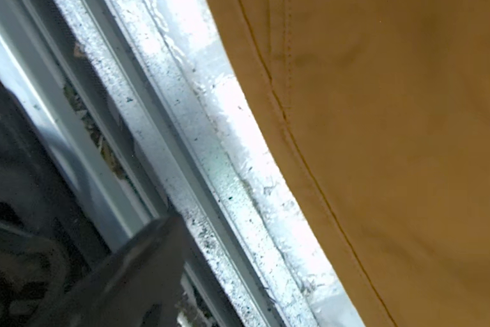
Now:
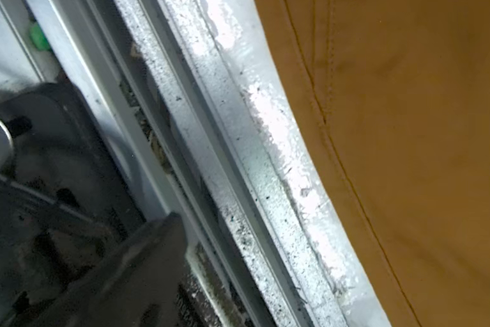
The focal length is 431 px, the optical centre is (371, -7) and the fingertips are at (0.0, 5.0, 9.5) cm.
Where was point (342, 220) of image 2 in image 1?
[307, 217]
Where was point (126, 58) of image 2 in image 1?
[69, 59]
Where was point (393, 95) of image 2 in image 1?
[356, 86]
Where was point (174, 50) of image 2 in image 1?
[123, 49]
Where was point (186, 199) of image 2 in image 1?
[143, 204]
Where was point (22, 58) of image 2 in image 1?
out of view
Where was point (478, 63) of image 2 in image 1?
[441, 49]
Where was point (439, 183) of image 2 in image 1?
[405, 174]
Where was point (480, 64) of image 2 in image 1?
[443, 51]
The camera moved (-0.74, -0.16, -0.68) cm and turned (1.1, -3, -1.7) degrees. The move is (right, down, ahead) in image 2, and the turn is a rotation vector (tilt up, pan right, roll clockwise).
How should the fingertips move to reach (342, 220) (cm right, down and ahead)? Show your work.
Match in image 1: (307, 217)
Lens distortion: small
With the camera's turn undone = (307, 217) rotated by (-1.1, 3, 1.7) degrees = (323, 224)
Disparity in x = 323 − 342 = -19 px
Pixels from centre = 323 − 371 = -48 px
Depth = (focal length × move right − pixels from centre × move ahead) / disparity = (431 × (-0.74) − (-48) × (-0.68)) / (-19) = (-318.94 − 32.64) / (-19) = -351.58 / (-19) = 18.5 cm
Right of the camera ≈ -1.2 cm
Down from the camera ≈ 9.1 cm
From the fingertips = (right, down, depth) − fingertips = (-1.2, 9.1, 18.5) − (0.0, 5.0, 9.5) = (-1.2, 4.1, 9.0) cm
Between the fingers? no
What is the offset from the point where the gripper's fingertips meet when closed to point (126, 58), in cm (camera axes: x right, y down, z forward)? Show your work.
Match in image 1: (69, 59)
Lens distortion: small
With the camera's turn undone = (69, 59) rotated by (-1.1, 3, 1.7) degrees = (99, 57)
Disparity in x = 99 − 126 = -27 px
Pixels from centre = 99 − 371 = -272 px
Depth = (focal length × move right − pixels from centre × move ahead) / disparity = (431 × (-0.74) − (-272) × (-0.68)) / (-27) = (-318.94 − 184.96) / (-27) = -503.9 / (-27) = 18.7 cm
Right of the camera ≈ -10.7 cm
Down from the camera ≈ 2.6 cm
From the fingertips = (right, down, depth) − fingertips = (-10.7, 2.6, 18.7) − (0.0, 5.0, 9.5) = (-10.7, -2.4, 9.2) cm
Between the fingers? no
